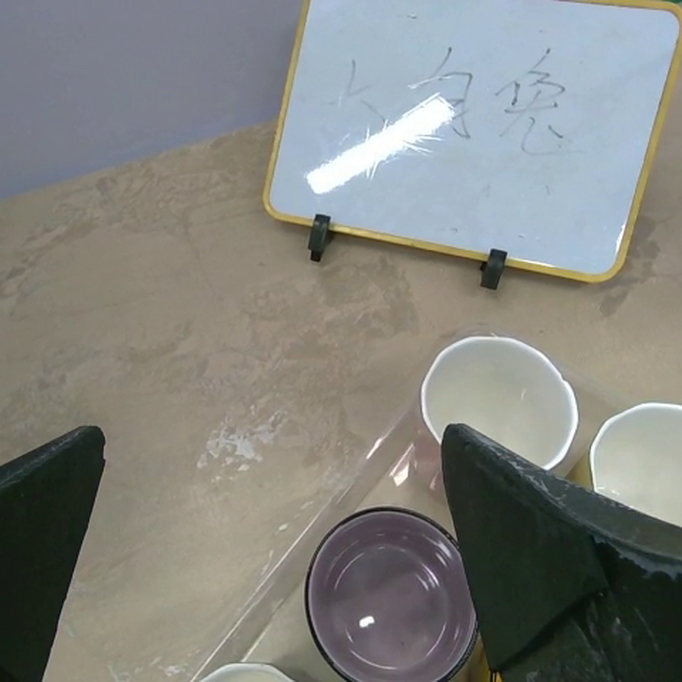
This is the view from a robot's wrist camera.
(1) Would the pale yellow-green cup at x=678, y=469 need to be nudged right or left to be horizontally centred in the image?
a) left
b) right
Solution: a
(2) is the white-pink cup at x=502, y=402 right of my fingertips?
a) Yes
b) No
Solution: a
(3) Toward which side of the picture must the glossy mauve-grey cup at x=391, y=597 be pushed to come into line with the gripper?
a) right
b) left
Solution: b
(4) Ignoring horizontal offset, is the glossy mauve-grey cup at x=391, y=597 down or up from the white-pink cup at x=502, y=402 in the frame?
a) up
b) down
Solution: b
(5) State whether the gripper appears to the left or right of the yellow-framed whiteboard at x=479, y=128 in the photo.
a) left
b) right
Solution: a
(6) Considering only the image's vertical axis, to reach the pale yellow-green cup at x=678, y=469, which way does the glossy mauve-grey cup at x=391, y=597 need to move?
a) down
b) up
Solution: b
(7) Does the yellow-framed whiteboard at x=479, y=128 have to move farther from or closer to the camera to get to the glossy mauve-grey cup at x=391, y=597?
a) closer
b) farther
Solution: a
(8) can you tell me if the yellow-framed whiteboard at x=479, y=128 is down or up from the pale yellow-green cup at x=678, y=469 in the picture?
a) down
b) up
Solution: b
